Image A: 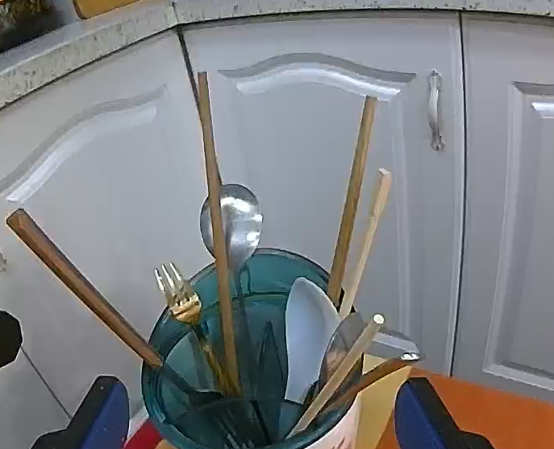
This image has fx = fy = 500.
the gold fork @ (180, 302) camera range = 28.4 centimetres
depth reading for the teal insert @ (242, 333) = 29.9 centimetres
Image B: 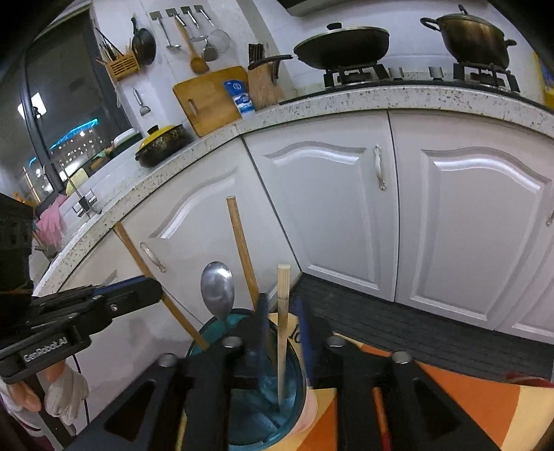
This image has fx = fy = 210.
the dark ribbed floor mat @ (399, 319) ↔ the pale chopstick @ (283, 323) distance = 76.6 centimetres
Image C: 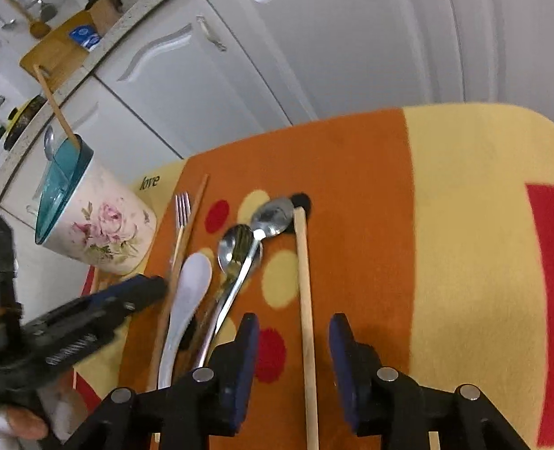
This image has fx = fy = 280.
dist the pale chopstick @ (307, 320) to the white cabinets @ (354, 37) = 53.6 centimetres
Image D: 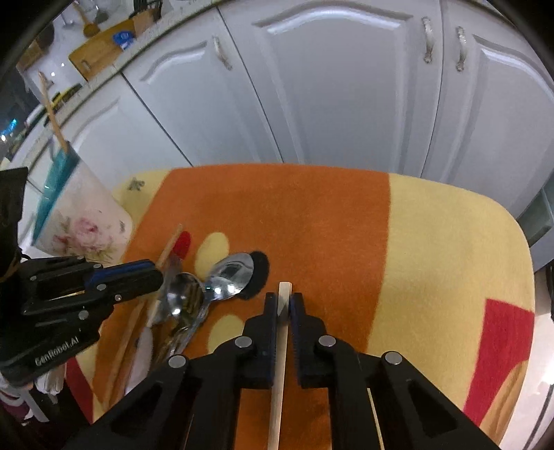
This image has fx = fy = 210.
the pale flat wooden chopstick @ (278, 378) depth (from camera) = 10.9 centimetres
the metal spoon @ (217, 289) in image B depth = 17.5 centimetres
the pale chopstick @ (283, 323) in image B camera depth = 11.8 centimetres
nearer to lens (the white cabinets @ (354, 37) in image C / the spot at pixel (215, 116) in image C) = the white cabinets @ (354, 37) in image C
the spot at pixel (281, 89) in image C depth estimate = 61.8 centimetres
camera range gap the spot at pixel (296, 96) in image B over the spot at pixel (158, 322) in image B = 36.7 centimetres
